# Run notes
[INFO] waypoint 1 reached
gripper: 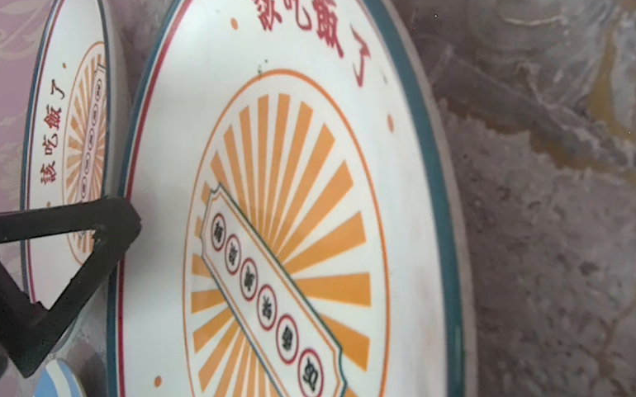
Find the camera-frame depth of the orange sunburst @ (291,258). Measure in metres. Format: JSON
{"result_m": 0.164}
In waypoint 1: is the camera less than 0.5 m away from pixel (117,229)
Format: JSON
{"result": true}
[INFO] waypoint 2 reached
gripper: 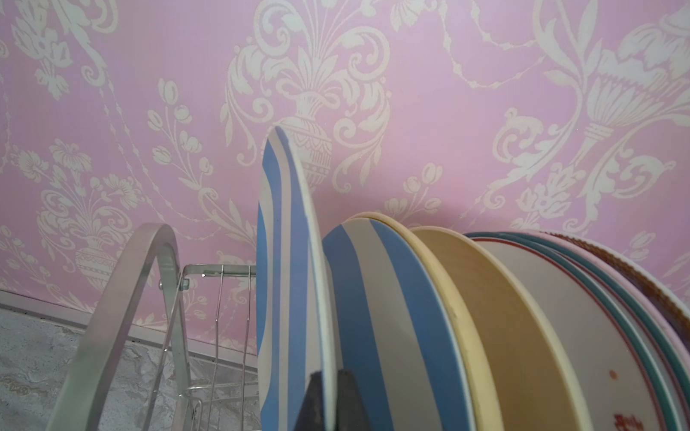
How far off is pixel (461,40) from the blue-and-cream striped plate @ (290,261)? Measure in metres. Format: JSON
{"result_m": 0.242}
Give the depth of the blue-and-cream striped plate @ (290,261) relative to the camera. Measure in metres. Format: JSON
{"result_m": 0.140}
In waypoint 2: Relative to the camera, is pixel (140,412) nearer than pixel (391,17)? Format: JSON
{"result": false}
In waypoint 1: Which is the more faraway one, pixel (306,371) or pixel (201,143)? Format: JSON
{"result": "pixel (201,143)"}
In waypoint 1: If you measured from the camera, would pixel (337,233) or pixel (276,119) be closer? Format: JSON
{"result": "pixel (337,233)"}
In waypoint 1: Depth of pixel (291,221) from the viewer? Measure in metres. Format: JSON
{"result_m": 0.164}
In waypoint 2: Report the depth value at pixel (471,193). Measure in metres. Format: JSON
{"result_m": 0.340}
